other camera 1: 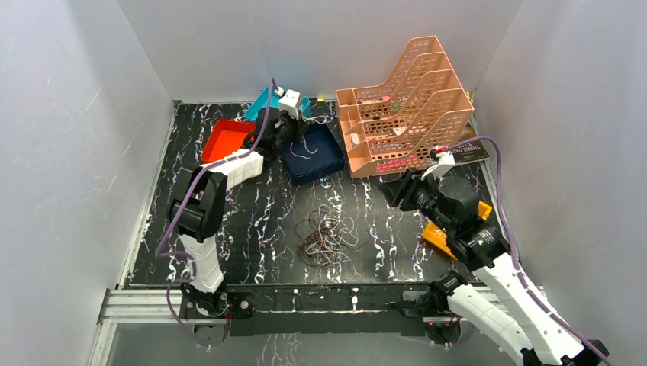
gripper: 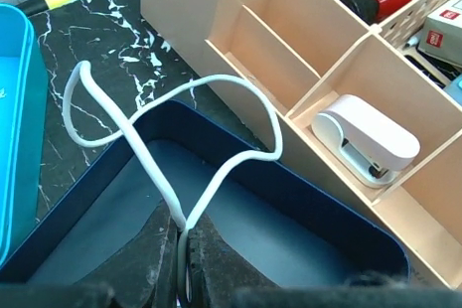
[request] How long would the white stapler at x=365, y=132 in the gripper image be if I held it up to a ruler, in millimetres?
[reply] Around 61 millimeters.
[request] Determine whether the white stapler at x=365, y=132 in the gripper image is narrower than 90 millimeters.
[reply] Yes.
